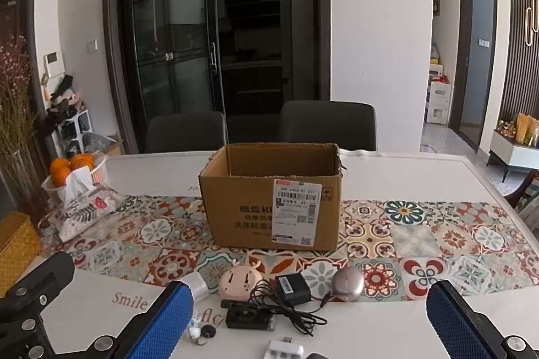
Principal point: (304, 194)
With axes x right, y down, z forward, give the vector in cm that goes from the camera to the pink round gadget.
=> (-10.6, 12.1, 40.9)
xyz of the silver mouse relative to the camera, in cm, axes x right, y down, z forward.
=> (5.9, 12.3, 41.4)
